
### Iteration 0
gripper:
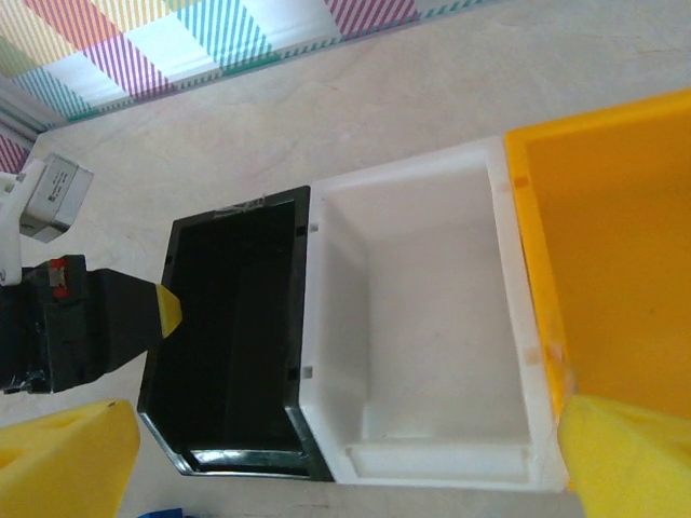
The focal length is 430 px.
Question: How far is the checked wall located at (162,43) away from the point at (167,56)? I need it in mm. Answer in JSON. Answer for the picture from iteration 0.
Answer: {"estimate_mm": 20}


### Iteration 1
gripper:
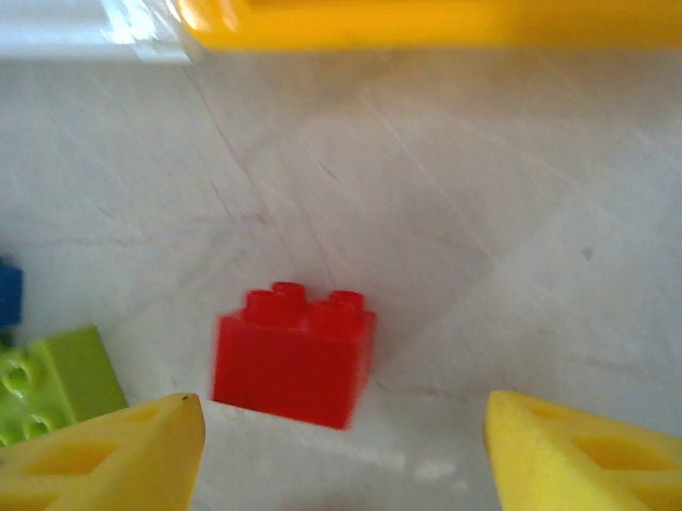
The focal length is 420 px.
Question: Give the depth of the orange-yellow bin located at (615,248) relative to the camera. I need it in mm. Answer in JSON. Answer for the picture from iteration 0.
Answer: {"estimate_mm": 258}


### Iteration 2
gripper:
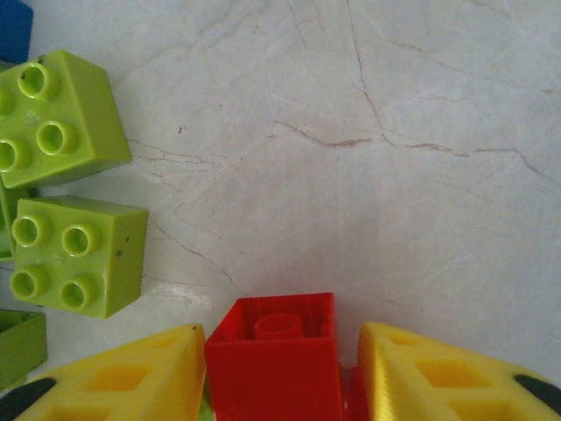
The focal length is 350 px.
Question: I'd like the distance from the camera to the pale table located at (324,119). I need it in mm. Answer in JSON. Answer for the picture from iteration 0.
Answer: {"estimate_mm": 417}


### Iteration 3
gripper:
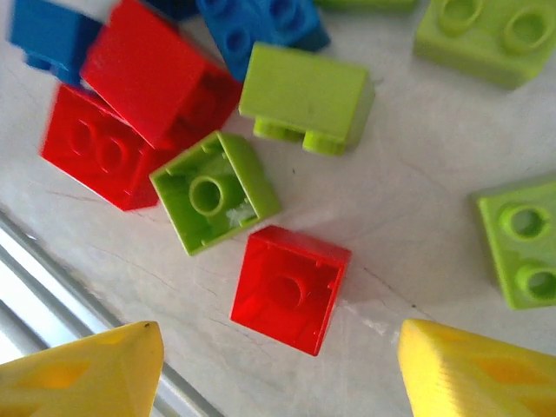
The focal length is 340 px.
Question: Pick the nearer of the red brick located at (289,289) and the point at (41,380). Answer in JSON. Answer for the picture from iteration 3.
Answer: {"estimate": "point at (41,380)"}

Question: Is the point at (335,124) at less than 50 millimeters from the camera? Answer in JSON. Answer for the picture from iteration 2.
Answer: {"estimate": false}

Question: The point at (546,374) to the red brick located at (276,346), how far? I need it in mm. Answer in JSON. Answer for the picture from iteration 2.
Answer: {"estimate_mm": 84}

